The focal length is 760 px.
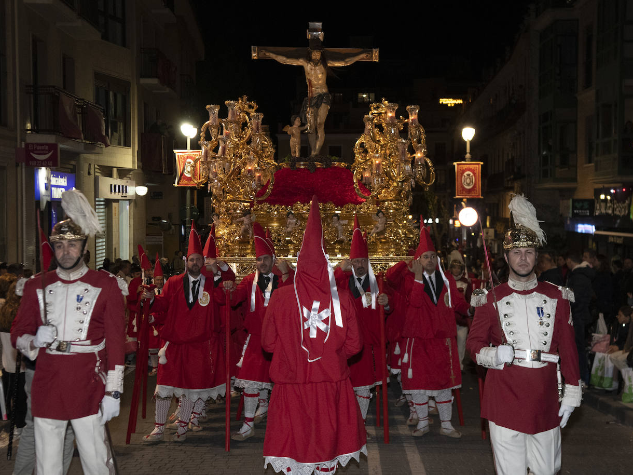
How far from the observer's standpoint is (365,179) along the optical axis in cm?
1222

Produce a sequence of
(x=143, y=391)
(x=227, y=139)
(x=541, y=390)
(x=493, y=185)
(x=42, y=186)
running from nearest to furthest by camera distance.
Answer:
(x=541, y=390)
(x=143, y=391)
(x=227, y=139)
(x=42, y=186)
(x=493, y=185)

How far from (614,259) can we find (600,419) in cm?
894

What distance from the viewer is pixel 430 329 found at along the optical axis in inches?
348

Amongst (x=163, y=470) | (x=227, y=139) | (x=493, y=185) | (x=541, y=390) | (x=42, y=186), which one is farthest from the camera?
(x=493, y=185)

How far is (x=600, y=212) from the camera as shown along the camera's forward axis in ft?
81.2

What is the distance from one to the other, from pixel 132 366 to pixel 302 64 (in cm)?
598

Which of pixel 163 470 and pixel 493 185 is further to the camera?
pixel 493 185

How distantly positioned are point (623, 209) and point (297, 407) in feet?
62.5

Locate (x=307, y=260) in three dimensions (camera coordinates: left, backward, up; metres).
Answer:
(0.07, -5.85, -0.17)

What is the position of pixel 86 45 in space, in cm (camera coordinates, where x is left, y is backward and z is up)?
(662, -2198, 552)

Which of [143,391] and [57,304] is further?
[143,391]

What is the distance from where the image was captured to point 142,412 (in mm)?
9339

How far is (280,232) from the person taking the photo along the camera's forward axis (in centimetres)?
1199

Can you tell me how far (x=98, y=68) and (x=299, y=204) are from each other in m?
12.9

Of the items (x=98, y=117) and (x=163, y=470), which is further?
(x=98, y=117)

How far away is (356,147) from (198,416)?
17.3 feet

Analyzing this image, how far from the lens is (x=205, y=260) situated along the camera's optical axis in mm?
8861

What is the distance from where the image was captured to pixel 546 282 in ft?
18.5

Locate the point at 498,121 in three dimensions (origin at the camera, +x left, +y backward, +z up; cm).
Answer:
(-1012, -4252, 644)

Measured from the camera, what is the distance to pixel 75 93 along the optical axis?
21212 millimetres

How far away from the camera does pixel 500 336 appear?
18.1 feet

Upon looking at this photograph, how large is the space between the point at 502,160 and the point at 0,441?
39.4 metres
